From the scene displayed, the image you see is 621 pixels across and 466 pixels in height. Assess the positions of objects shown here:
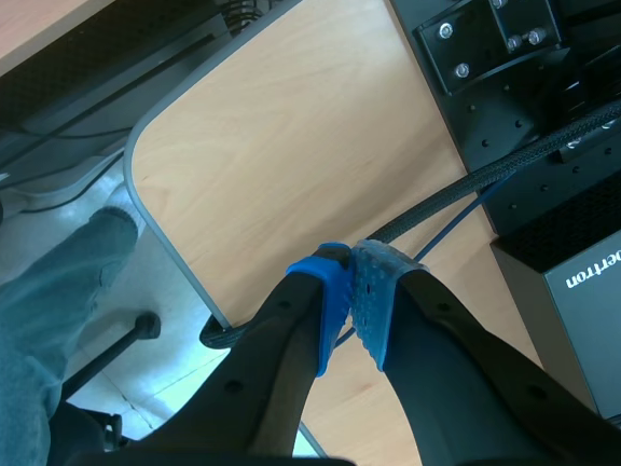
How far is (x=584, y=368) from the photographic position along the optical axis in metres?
0.321

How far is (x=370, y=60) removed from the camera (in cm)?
32.3

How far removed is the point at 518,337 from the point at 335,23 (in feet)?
1.056

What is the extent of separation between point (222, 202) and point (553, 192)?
0.909ft

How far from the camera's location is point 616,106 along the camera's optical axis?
0.263m

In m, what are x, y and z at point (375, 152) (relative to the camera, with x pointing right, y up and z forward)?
(0.052, 0.064, 0.341)

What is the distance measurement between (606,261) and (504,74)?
15.8 centimetres

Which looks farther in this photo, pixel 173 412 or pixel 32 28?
pixel 173 412

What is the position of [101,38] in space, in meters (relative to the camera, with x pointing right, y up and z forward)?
(-0.220, 0.205, 0.448)

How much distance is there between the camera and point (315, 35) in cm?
31.4

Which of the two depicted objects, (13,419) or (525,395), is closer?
(525,395)

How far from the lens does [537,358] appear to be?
403 mm

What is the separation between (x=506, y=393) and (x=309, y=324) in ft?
0.140

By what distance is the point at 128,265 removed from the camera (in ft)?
3.524

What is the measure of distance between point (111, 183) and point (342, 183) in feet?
2.875

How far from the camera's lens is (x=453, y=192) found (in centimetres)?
31.7

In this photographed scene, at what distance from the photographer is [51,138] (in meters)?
0.542

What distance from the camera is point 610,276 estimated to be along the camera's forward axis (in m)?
0.302

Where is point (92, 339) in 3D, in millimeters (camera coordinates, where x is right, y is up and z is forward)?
(-583, -284, 1121)

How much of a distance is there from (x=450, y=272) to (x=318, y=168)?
0.150m

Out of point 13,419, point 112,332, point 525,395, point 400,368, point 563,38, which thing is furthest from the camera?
point 112,332

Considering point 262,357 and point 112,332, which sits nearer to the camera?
point 262,357

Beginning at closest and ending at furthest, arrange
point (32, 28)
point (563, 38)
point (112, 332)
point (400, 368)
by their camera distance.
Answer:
point (400, 368) < point (563, 38) < point (32, 28) < point (112, 332)
